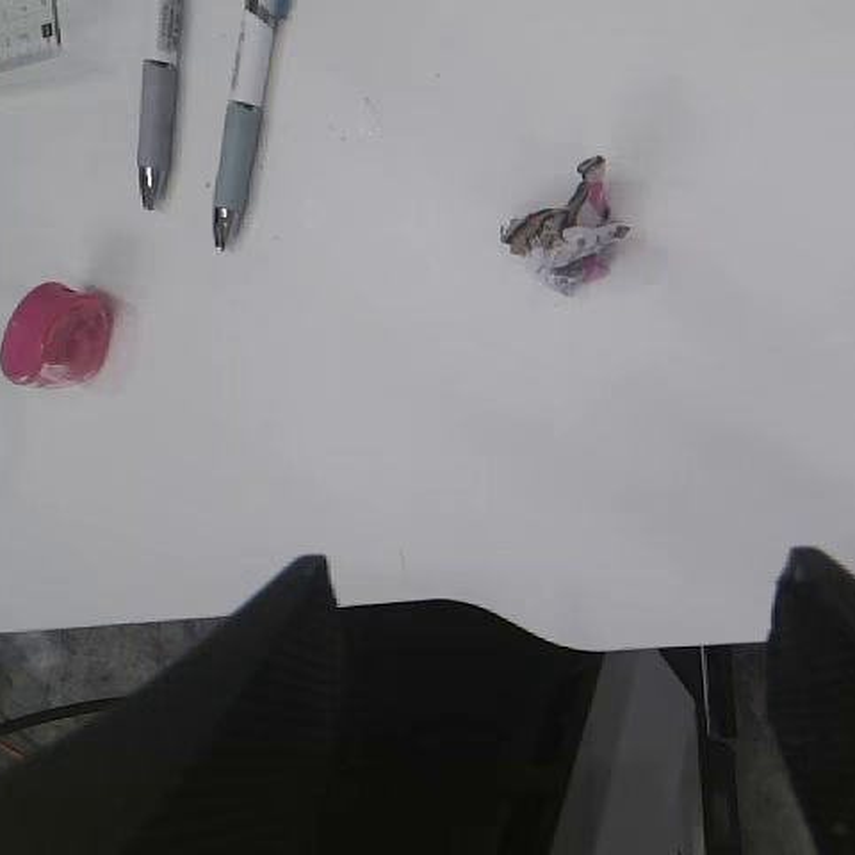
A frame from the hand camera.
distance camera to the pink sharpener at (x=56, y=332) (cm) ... 33.3
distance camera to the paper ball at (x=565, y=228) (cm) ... 27.2
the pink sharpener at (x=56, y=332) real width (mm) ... 38
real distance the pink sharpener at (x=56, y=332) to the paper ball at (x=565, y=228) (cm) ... 20.3
